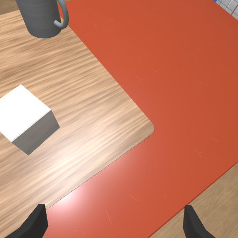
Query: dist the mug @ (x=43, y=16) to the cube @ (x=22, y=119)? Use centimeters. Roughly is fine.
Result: They're about 22 centimeters apart.
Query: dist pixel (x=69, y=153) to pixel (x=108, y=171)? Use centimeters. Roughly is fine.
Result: They're about 7 centimeters apart.
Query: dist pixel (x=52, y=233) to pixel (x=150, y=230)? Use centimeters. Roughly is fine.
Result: They're about 13 centimeters apart.
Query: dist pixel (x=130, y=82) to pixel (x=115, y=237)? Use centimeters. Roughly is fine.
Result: They're about 26 centimeters apart.
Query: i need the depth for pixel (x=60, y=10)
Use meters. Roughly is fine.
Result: Somewhere near 0.44 meters.
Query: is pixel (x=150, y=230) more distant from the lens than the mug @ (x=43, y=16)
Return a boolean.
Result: False
